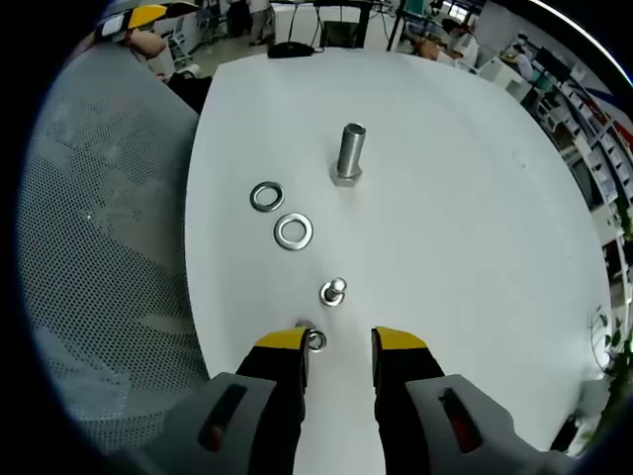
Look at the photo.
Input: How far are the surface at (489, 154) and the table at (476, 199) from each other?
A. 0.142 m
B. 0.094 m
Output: A
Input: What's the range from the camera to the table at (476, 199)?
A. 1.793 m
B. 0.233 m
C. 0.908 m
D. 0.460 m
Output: B
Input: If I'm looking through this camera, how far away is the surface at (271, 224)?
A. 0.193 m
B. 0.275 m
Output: A
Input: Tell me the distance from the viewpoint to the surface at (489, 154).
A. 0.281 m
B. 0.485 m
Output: A
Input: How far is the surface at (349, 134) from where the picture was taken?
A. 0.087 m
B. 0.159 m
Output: B
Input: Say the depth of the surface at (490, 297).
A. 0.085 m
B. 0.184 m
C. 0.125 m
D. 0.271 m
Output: B
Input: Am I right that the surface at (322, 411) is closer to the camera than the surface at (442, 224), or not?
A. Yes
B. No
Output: A
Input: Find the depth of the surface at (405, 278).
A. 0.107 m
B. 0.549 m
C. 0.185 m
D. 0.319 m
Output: C
